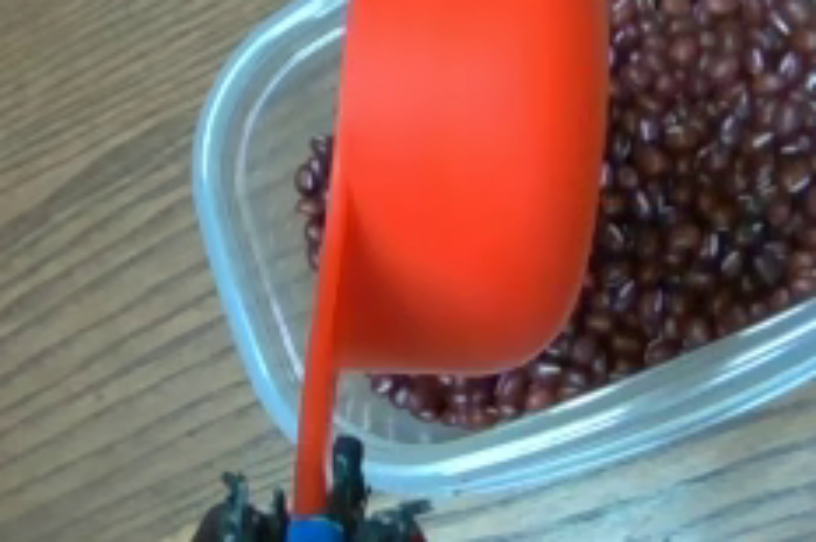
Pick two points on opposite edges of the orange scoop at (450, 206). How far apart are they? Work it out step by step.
Actual span ≈ 2.8 cm
Opposite edges: (330, 192), (590, 223)
Apparent span = √((590 − 330)² + (223 − 192)²) = 262 px
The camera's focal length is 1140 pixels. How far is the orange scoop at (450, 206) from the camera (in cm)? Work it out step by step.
Distance from the camera = focal length × actual span / apparent span = 1140 × 2.8 / 262 = 12.2 cm
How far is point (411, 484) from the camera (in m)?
0.231
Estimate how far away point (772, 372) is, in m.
0.216
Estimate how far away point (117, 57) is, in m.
0.372
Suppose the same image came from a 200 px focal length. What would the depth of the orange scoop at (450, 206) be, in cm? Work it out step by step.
Distance from the camera = focal length × actual span / apparent span = 200 × 2.8 / 262 = 2.1 cm
